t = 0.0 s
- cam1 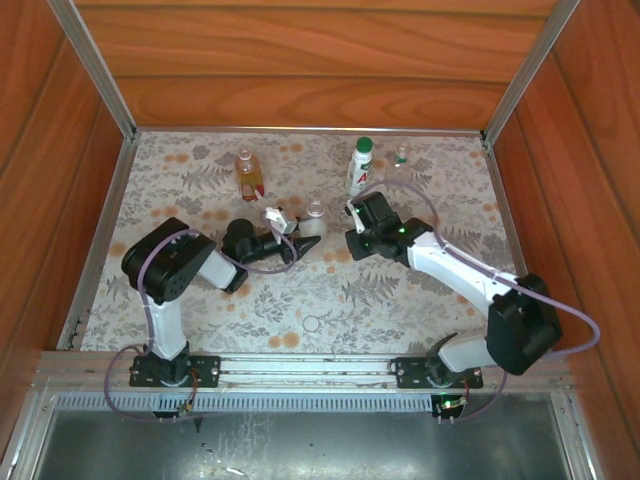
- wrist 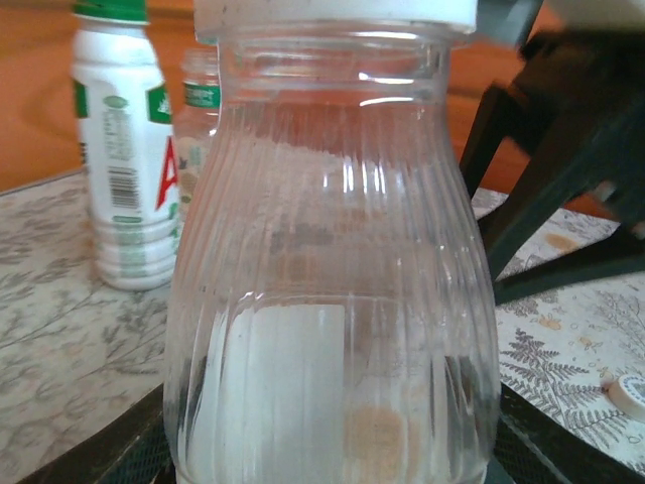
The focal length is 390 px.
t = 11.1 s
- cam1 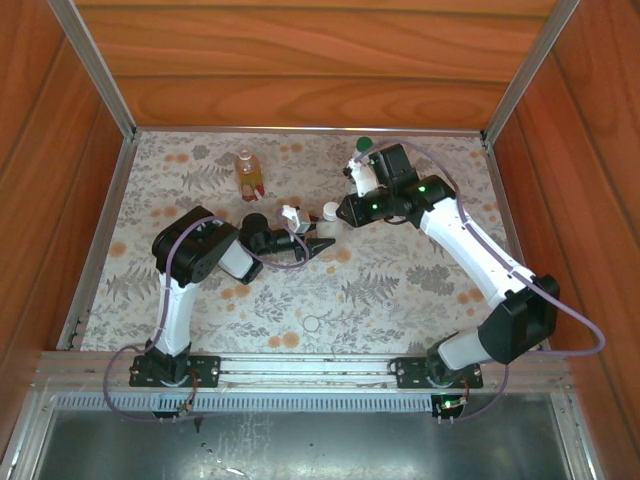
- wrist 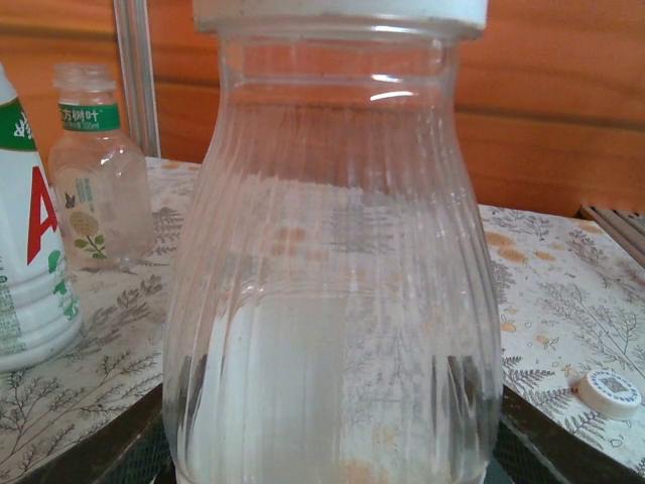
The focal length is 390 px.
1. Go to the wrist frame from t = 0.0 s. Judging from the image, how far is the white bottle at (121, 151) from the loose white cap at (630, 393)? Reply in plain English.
Roughly 35.6 cm in a straight line.
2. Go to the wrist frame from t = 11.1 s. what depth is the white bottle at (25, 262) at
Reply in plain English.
20.8 cm.
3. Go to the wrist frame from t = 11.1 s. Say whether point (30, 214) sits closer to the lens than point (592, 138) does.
yes
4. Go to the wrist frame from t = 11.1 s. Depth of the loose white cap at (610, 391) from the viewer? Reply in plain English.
Somewhere near 23.3 cm.
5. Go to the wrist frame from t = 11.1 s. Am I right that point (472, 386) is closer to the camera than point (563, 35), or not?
yes
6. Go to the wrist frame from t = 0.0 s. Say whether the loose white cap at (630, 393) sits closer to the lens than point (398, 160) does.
no
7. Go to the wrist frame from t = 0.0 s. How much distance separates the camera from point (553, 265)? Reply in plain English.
Its depth is about 14.5 cm.
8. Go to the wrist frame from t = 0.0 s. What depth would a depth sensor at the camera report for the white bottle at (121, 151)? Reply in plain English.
24.5 cm or so.
